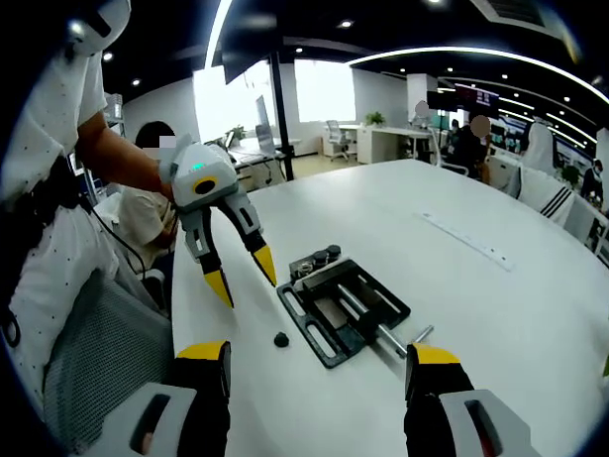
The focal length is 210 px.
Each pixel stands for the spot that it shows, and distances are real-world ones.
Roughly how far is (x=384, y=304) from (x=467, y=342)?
13.9 cm

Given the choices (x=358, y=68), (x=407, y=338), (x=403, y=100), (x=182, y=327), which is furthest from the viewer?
(x=403, y=100)

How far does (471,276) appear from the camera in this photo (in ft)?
0.93

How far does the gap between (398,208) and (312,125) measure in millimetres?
4516

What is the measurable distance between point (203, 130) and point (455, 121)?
15.902 feet

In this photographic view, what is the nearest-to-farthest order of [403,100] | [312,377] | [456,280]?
[312,377], [456,280], [403,100]

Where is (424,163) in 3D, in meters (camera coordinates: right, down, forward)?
(0.655, -0.375, 0.986)

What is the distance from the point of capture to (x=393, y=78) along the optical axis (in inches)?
172.21

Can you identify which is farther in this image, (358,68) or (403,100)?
(403,100)

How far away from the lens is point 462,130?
1.60 metres

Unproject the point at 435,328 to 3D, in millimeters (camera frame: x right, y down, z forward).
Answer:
(176, 132, 219)

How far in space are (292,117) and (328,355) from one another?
4751mm

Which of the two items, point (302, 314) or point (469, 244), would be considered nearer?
point (302, 314)

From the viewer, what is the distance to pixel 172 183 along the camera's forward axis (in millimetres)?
201

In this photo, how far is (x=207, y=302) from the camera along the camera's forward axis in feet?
1.00

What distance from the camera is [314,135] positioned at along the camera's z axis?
4.53 metres

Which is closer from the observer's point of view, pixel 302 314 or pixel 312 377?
pixel 312 377

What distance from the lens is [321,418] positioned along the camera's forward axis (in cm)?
14.7

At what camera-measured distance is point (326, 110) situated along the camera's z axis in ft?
14.22

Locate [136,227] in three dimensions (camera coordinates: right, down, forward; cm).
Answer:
(-71.4, -2.1, 67.8)

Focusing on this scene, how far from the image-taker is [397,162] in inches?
38.91

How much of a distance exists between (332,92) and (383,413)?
5.30 meters

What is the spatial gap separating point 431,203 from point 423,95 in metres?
5.42
